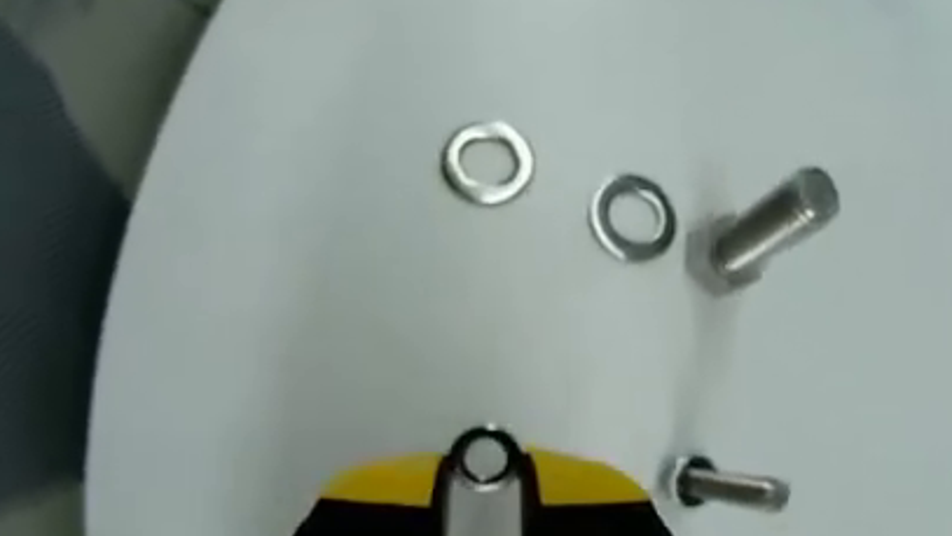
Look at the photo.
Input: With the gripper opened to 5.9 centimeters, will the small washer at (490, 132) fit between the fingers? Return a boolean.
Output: true
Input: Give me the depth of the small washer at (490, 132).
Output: ~19.6 centimeters
